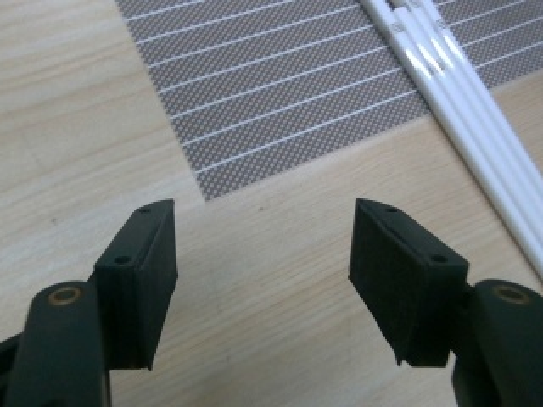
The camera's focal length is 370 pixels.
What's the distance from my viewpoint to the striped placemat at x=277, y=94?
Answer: 15.8 centimeters.
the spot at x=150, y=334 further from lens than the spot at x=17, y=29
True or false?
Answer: False.
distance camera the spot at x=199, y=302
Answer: 12.8 centimeters.
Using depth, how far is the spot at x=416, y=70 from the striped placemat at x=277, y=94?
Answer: 6.4 centimeters.
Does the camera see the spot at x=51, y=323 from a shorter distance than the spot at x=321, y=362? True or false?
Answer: True.
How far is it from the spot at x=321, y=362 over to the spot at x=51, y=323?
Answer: 9.9 centimeters.
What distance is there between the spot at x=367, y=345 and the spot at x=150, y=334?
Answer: 9.1 centimeters.
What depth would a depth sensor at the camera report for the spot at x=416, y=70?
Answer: 17.0 centimeters.
